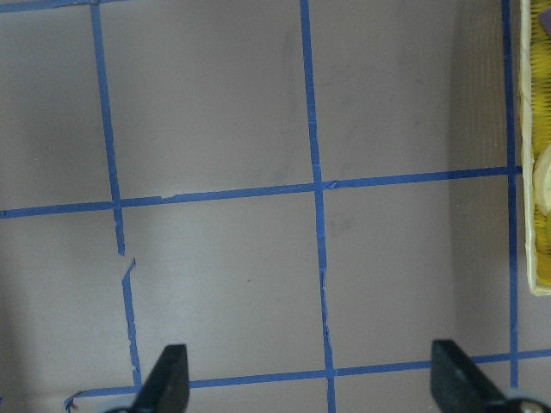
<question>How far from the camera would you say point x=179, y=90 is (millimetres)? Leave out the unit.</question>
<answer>472</answer>
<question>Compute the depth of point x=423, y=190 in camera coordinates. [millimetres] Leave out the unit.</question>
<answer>487</answer>
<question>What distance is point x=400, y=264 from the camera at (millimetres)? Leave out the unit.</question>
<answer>496</answer>
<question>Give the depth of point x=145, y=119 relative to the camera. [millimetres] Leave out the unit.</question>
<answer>475</answer>
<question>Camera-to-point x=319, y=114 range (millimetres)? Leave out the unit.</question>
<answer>477</answer>
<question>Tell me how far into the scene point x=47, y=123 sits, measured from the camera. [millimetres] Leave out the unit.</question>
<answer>475</answer>
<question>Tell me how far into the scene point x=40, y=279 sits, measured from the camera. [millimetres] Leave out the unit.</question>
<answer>493</answer>
